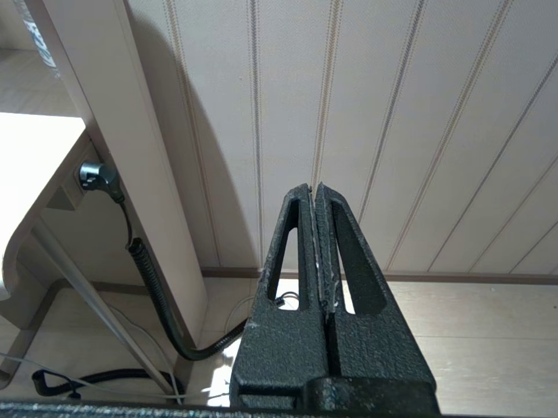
Prompt: Which of the two, point column 151, row 349 or point column 465, row 176, is further from the camera?
Response: point column 151, row 349

Prompt: Estimate, in the real 3D scene, the distance from point column 268, row 91 to point column 82, row 393.
Response: 90.1 centimetres

Prompt: What's the z-distance of point column 268, row 91 from the camera?
Response: 65.9 centimetres

Prompt: What's the distance between point column 465, row 176 and point column 4, row 20?
Response: 81.7 centimetres

Prompt: Is the separation between point column 344, row 85 and the camera under 120 centimetres?
Response: yes

